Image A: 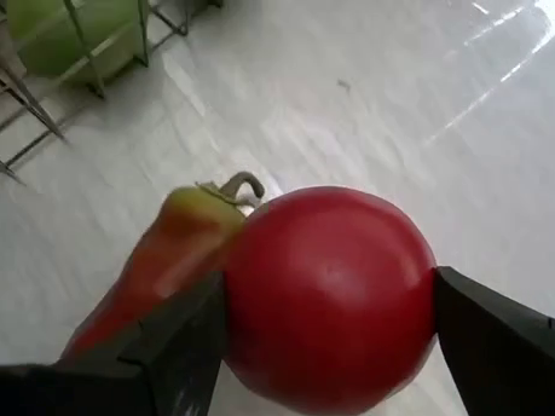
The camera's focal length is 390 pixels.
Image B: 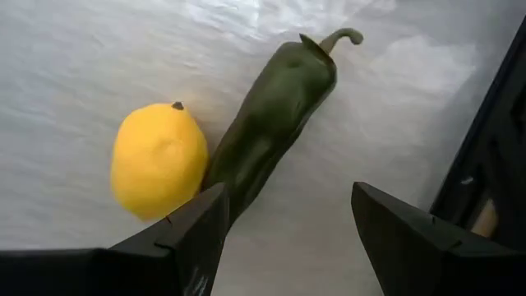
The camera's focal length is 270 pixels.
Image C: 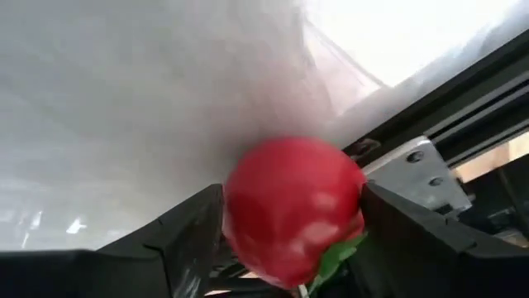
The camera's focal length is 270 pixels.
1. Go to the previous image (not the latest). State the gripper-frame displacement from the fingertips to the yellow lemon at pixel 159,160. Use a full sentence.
In gripper coordinates, the offset from the fingertips to the yellow lemon at pixel 159,160 is 6.4 cm left, 0.5 cm up and 2.5 cm forward.
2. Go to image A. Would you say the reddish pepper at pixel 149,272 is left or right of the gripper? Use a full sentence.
To grasp the reddish pepper at pixel 149,272, the jaws have to slide left.
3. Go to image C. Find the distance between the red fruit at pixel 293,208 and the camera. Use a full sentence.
The camera sees the red fruit at pixel 293,208 at a depth of 9.8 cm.
